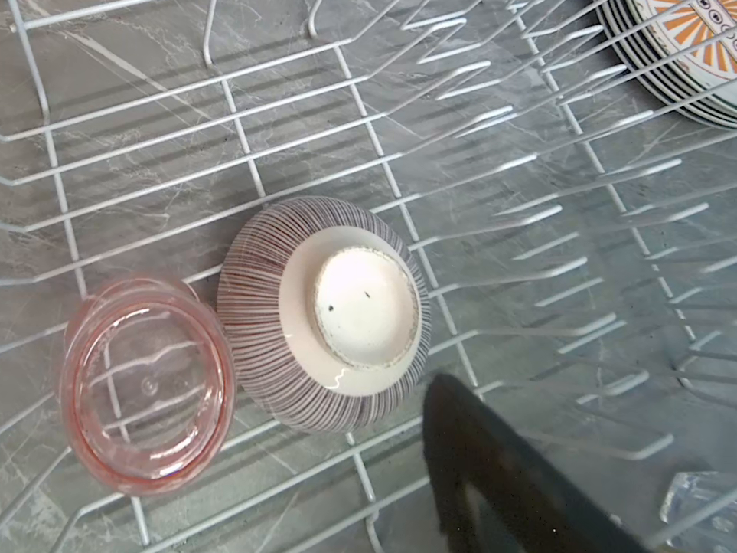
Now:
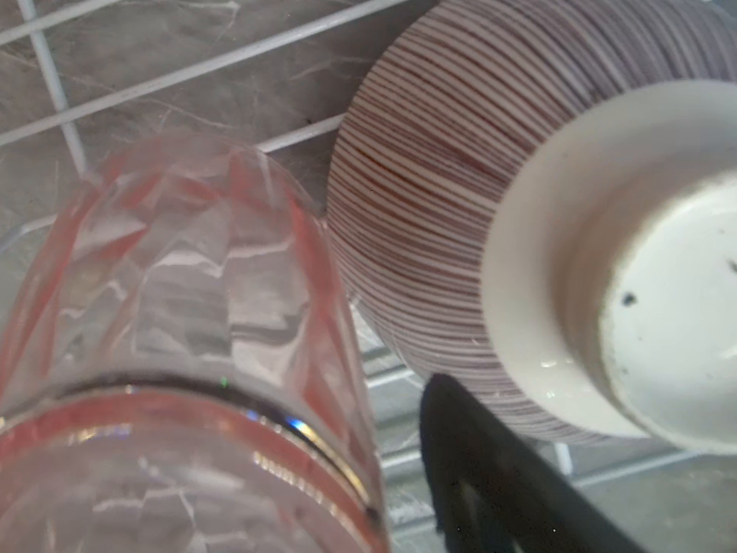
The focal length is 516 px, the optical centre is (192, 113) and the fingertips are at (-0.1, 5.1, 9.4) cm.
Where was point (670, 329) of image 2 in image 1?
[348, 320]
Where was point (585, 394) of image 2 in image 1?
[316, 347]
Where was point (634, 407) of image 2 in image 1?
[335, 349]
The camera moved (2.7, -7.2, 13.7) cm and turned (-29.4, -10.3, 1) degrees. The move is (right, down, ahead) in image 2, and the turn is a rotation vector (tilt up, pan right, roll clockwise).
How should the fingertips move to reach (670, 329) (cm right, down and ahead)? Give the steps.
Match in image 1: (348, 320)
Lens distortion: small
Corrected for the turn = (348, 320) rotated by (29.4, 10.3, -1) degrees = (445, 45)
Parallax in y = 45 − 329 = -284 px
Pixels from centre = 45 − 113 = -68 px
Depth = (focal length × move down − pixels from centre × move ahead) / parallax = (516 × (-7.2) − (-68) × 13.7) / (-284) = (-3715.2 − (-931.6)) / (-284) = -2783.6 / (-284) = 9.8 cm
Right of the camera ≈ 9.1 cm
Down from the camera ≈ 3.9 cm
Offset = (right, down, depth) − fingertips = (9.1, 3.9, 9.8) − (-0.1, 5.1, 9.4) = (9.2, -1.2, 0.4) cm
Between the fingers? no
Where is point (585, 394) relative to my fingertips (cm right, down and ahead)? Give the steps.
Match in image 1: (316, 347)
Lens distortion: small
Corrected for the turn = (316, 347) rotated by (29.4, 10.3, -1) degrees = (407, 69)
Parallax in y = 69 − 394 = -325 px
Pixels from centre = 69 − 113 = -44 px
Depth = (focal length × move down − pixels from centre × move ahead) / parallax = (516 × (-7.2) − (-44) × 13.7) / (-325) = (-3715.2 − (-602.8)) / (-325) = -3112.4 / (-325) = 9.6 cm
Right of the camera ≈ 7.4 cm
Down from the camera ≈ 4.9 cm
Offset = (right, down, depth) − fingertips = (7.4, 4.9, 9.6) − (-0.1, 5.1, 9.4) = (7.5, -0.2, 0.2) cm
Between the fingers? no
